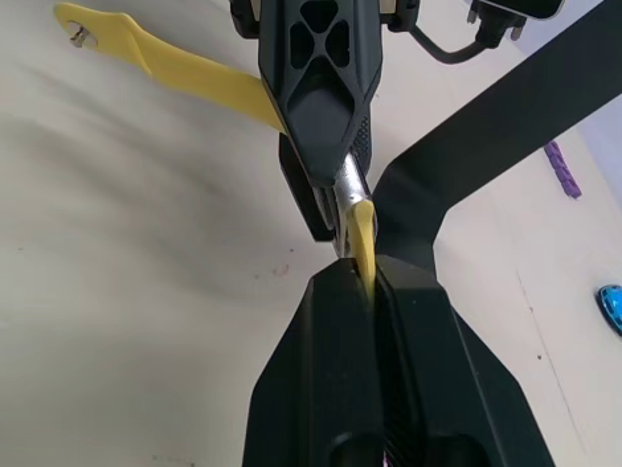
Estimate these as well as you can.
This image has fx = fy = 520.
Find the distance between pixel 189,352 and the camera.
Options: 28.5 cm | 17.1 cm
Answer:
17.1 cm
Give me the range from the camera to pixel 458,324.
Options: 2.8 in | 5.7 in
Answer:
2.8 in
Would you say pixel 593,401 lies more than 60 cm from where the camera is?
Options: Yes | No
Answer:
No
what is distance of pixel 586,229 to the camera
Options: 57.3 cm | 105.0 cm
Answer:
57.3 cm
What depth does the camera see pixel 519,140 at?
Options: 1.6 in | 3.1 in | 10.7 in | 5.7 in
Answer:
10.7 in
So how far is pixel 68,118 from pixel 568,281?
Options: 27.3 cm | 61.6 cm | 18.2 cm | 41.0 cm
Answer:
41.0 cm
